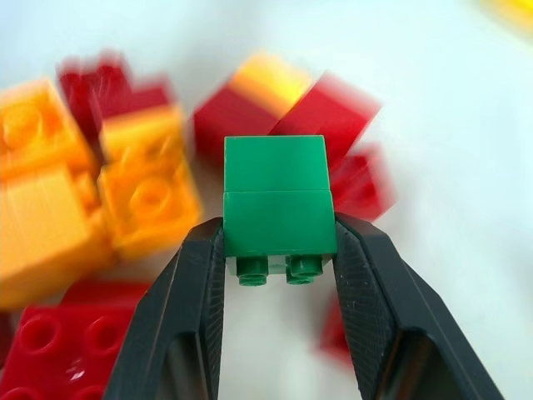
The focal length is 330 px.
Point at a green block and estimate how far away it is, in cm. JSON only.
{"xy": [276, 204], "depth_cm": 9.3}
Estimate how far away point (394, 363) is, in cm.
6.2
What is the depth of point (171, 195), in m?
0.118
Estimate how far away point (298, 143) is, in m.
0.103
